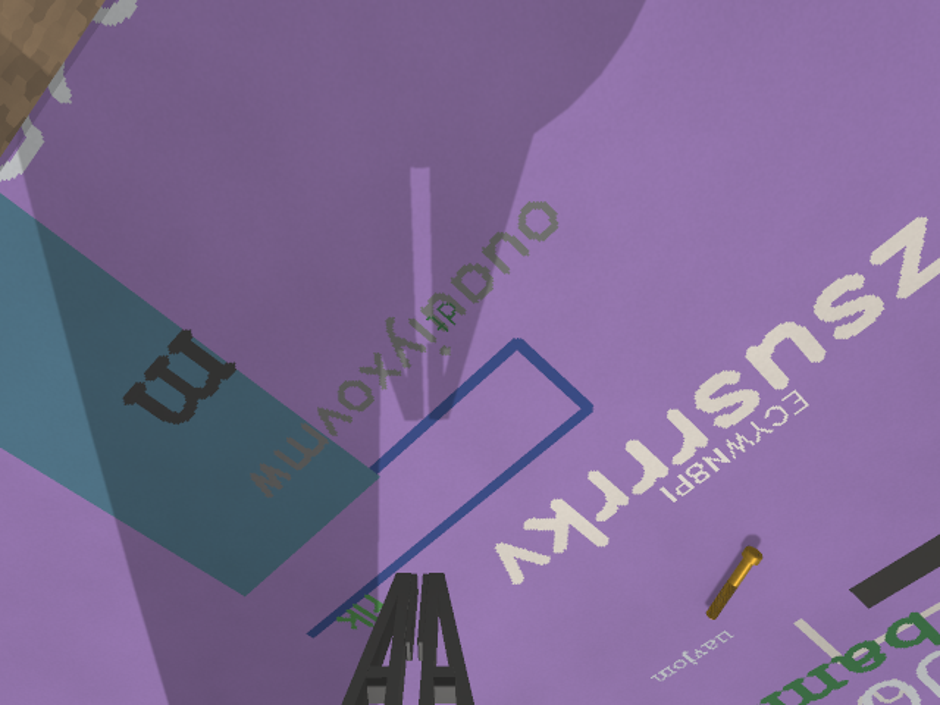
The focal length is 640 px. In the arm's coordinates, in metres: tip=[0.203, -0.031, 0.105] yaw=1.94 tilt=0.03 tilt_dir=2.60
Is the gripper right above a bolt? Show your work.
Bolt: pixel (735, 580)
Where the gripper would land: (425, 494)
Error right in the image ≈ 0.078 m
Error up in the image ≈ -0.027 m
Image right, in the arm's axes = (cos(yaw), sin(yaw)) = (cos(1.94), sin(1.94)) = (-0.361, 0.933)
Image up, in the arm's axes = (-sin(yaw), cos(yaw)) = (-0.933, -0.361)
Move = error right × image right + error up × image up = 0.078 × (-0.361, 0.933) + (-0.027) × (-0.933, -0.361) = (-0.003, 0.083) m
Target = tip + move = (0.203, -0.031) + (-0.003, 0.083) = (0.200, 0.052) m
Distance to move = √((-0.003)² + 0.083²) = 0.083 m
Lined up (within 0.02 m)? 0.083 ≥ 0.02, so no
